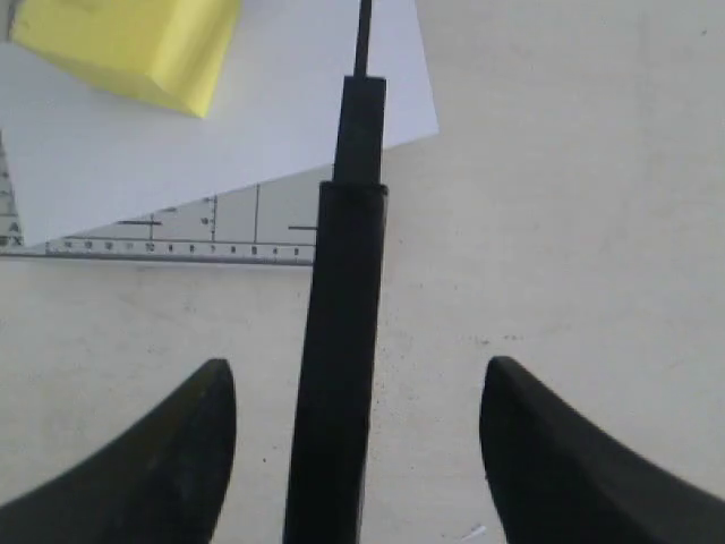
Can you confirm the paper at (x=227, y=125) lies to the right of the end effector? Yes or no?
no
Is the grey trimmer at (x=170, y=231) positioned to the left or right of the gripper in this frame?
left
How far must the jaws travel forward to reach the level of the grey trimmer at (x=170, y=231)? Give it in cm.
15.5 centimetres
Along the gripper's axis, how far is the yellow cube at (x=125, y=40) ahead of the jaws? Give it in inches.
5.0 inches
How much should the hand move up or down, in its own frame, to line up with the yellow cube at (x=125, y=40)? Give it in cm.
up by 7.1 centimetres
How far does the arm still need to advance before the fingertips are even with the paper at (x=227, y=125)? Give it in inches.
6.9 inches
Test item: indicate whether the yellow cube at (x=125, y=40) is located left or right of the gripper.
left
